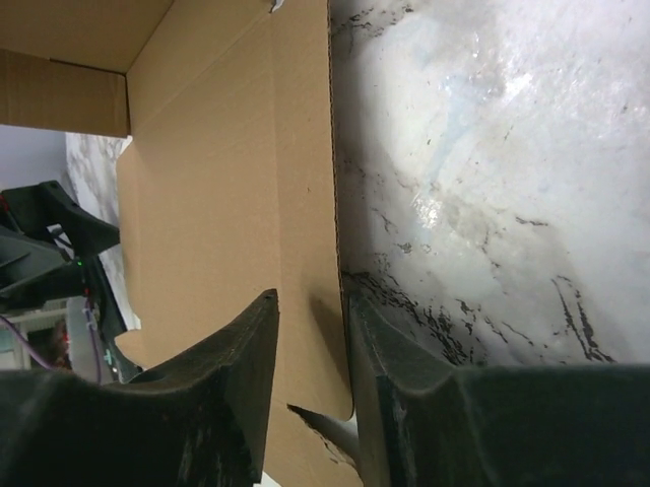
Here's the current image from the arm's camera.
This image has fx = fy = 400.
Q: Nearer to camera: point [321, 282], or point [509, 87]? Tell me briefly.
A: Point [509, 87], I think.
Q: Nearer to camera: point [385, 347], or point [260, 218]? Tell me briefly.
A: Point [385, 347], I think.
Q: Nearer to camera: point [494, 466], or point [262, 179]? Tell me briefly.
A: Point [494, 466], I think.
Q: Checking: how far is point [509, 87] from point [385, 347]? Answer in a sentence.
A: I'd say 74 millimetres.
